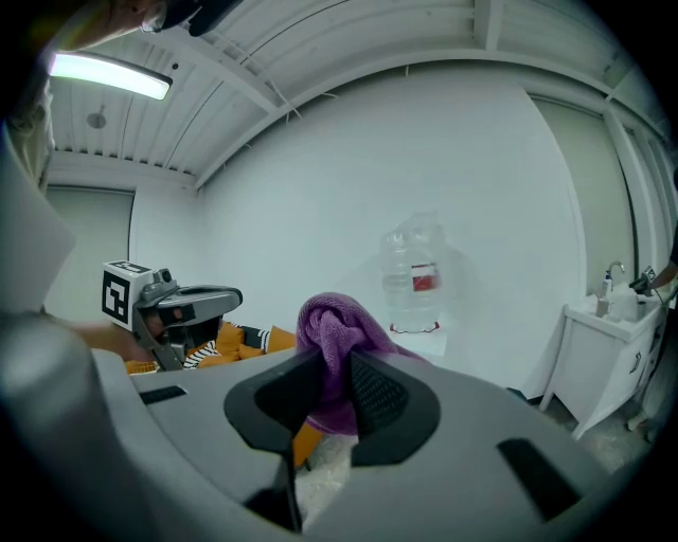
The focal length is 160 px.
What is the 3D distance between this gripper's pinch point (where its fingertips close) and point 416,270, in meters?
0.575

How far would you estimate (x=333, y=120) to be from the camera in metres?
1.083

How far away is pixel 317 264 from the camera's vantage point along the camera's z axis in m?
1.173

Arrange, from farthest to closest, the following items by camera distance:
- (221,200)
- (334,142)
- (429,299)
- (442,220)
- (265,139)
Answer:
(221,200), (265,139), (334,142), (442,220), (429,299)

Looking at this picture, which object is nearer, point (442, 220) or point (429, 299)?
point (429, 299)

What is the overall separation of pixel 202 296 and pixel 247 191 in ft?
6.019

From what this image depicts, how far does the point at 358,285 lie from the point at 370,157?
904 mm

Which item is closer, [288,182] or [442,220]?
[442,220]

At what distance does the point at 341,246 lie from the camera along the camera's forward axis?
43.02 inches

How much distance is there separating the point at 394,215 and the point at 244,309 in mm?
1712

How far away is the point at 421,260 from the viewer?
1.920ft

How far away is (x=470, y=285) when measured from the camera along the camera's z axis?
76.9 centimetres

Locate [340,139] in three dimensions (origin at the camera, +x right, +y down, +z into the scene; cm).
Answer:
(0.0, -102.7, 106.7)

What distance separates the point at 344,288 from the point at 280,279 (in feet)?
1.965

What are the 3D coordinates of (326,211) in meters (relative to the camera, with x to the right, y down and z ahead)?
(-0.101, -0.420, 1.132)

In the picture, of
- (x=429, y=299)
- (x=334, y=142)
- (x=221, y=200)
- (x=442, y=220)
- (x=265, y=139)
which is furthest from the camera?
(x=221, y=200)

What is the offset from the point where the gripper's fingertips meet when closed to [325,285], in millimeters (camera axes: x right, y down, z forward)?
(-101, 71, 1043)

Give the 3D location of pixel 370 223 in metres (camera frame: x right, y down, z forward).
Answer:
(0.192, -0.289, 1.008)

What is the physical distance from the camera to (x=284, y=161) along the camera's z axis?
4.255 feet

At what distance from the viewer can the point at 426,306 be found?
593 millimetres

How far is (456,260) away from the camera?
0.804 m

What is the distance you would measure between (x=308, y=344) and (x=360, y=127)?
146.0 centimetres

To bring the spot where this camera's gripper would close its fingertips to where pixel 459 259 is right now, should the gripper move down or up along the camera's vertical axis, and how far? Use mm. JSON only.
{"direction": "up", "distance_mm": 101}

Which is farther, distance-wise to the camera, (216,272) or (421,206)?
(216,272)

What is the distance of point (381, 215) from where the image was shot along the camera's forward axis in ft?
3.196

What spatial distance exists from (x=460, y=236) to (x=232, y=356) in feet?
6.875

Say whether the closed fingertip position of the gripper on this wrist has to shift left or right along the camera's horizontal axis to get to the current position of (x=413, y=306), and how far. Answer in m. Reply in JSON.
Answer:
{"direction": "right", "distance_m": 0.306}
